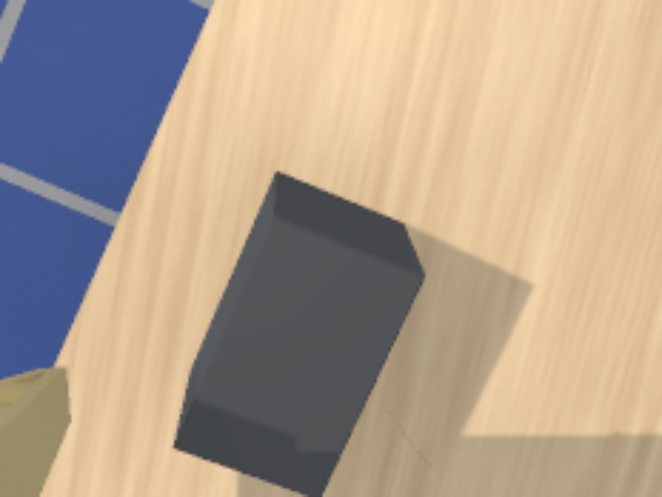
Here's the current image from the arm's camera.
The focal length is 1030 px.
how far is the spot at pixel (229,421) from the spot at pixel (586,152) in real life
A. 4 in
B. 2 in
C. 17 in
D. 8 in

A. 4 in

What's the z-distance of the block @ (298,338) from the camera?
A. 3 in
B. 34 in
C. 16 in
D. 7 in

D. 7 in

How far is the spot at pixel (155,298) from where the picture was taken?
A. 9 in
B. 17 in
C. 31 in

A. 9 in

Estimate how far from the lens the spot at pixel (520,138) is.
A. 18 in
B. 36 in
C. 9 in

C. 9 in

From the camera, how far is the spot at pixel (477,195)?
A. 9 in
B. 4 in

A. 9 in

does the spot at pixel (118,478) exceed 4 in in distance from the camera
A. No
B. Yes

B. Yes

Using depth, how far is the spot at pixel (155,298) from the block @ (298,338)?
A. 1 in
B. 2 in

B. 2 in

